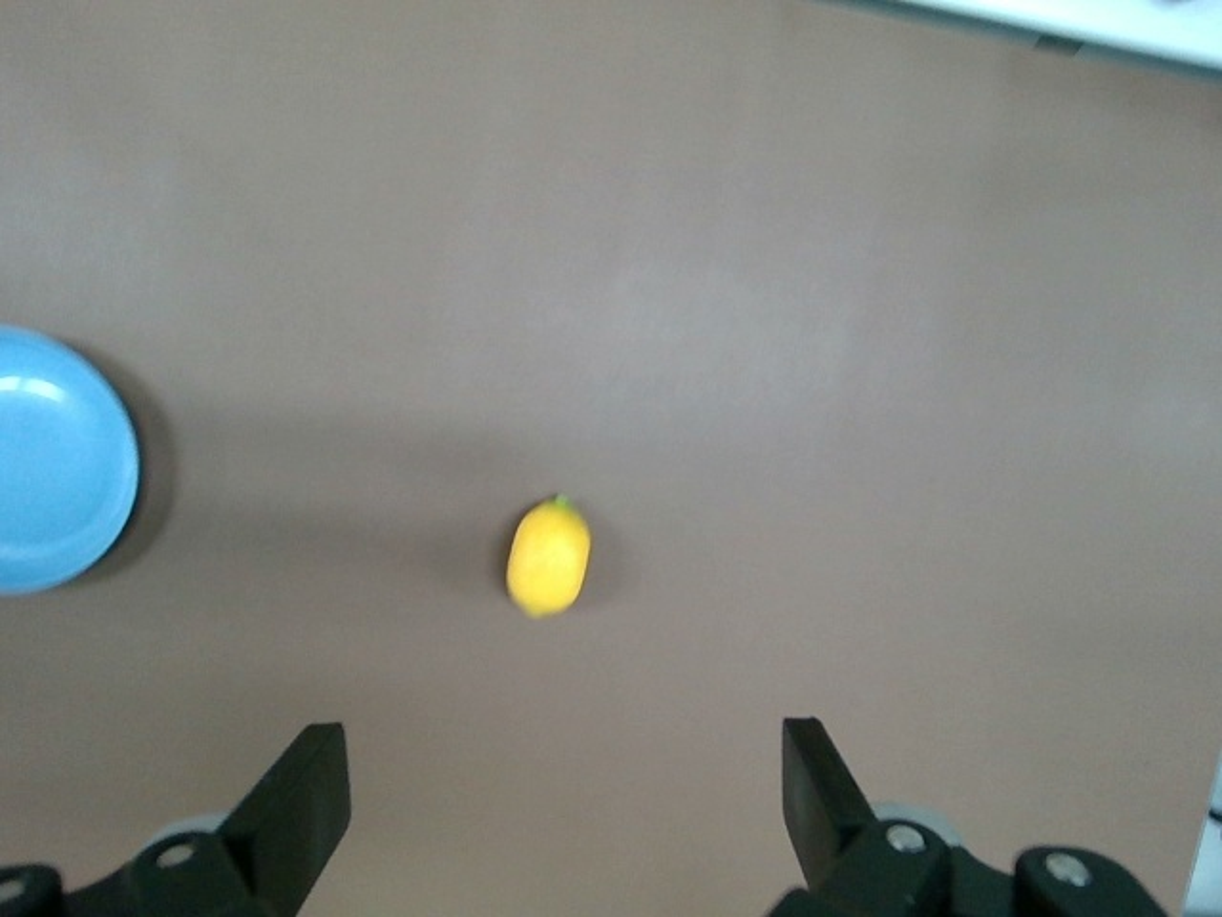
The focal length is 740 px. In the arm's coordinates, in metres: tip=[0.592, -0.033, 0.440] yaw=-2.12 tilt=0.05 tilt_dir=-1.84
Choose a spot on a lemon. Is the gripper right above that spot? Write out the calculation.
Lemon: at (548, 554)
Spot straight below the gripper: (572, 480)
Gap right in the picture ≈ -0.017 m
Gap up in the picture ≈ -0.048 m
Picture right, in the arm's axes = (cos(yaw), sin(yaw)) = (cos(-2.12), sin(-2.12)) = (-0.522, -0.853)
Picture up, in the arm's axes = (-sin(yaw), cos(yaw)) = (0.853, -0.522)
Move = gap right * picture right + gap up * picture up = -0.017 * (-0.522, -0.853) + (-0.048) * (0.853, -0.522) = (-0.032, 0.040) m
Target = tip + move = (0.592, -0.033) + (-0.032, 0.040) = (0.560, 0.007) m
Length of the move = sqrt((-0.032)^2 + 0.040^2) = 0.051 m
Lined up (within 0.02 m)? 0.051 >= 0.02, so no
